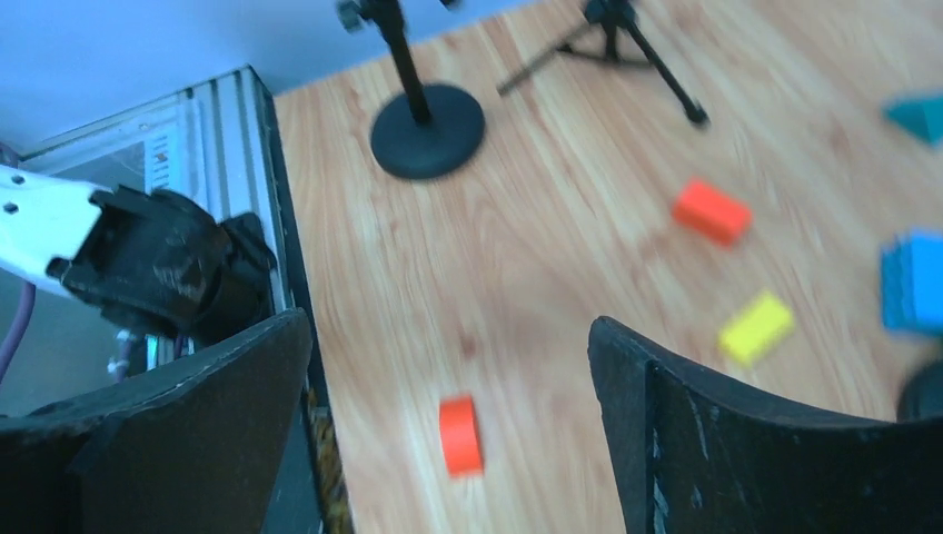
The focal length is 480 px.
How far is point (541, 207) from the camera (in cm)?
41.1
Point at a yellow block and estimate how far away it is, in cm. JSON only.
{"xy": [756, 326], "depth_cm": 32.7}
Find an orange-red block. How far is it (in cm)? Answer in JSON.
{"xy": [712, 211], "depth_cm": 35.6}
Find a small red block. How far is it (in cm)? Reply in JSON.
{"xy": [459, 434], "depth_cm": 32.9}
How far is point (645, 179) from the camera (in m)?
0.406
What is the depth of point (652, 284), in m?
0.366
